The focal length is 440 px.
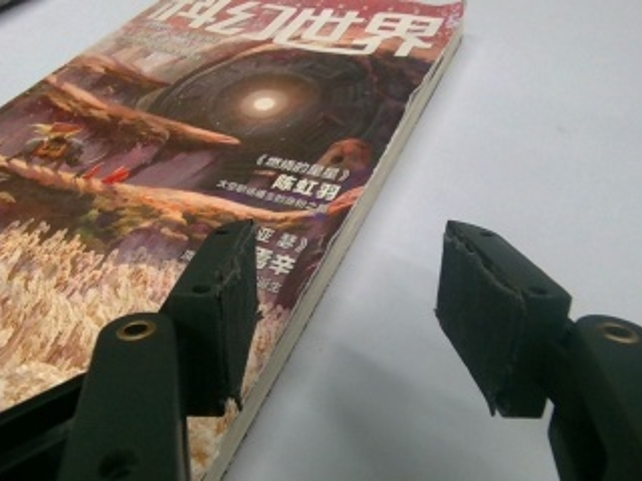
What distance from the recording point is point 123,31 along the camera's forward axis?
24.5cm

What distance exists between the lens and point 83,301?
134 mm

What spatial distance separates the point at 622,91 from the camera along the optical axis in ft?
0.667

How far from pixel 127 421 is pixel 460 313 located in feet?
0.217

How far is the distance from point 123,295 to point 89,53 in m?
0.165

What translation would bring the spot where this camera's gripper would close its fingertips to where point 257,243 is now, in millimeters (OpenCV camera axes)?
(-28, -6, 30)

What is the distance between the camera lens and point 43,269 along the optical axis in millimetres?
143

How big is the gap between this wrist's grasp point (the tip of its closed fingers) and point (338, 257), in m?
0.033

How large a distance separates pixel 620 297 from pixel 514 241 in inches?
1.40

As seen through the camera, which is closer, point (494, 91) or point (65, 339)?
point (65, 339)

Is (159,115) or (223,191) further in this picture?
(159,115)

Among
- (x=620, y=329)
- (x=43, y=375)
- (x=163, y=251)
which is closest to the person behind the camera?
(x=620, y=329)

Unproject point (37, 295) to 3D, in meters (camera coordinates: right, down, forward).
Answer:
(-0.090, 0.018, 0.136)

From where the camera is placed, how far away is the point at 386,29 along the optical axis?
0.219 metres

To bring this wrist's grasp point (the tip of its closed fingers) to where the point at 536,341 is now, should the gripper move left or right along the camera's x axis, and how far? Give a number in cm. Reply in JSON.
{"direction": "right", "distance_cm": 2.8}

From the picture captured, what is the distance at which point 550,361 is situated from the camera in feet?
0.234

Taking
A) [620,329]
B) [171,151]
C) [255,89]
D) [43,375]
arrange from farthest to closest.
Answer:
[255,89] → [171,151] → [43,375] → [620,329]

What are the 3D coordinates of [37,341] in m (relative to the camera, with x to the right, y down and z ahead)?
(-0.084, 0.030, 0.126)

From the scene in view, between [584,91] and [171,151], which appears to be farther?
[584,91]

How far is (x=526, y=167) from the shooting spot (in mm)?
175

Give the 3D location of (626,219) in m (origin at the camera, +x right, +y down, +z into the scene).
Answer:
(0.109, -0.008, 0.156)

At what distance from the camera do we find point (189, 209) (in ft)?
0.512

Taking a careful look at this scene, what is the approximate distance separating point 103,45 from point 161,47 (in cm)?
3.5

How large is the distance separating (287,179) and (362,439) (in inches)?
3.57

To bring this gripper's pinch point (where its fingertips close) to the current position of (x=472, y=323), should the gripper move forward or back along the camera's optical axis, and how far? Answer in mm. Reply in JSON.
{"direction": "back", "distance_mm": 26}

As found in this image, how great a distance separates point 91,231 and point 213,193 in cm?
4.5

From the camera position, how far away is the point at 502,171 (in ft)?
0.570
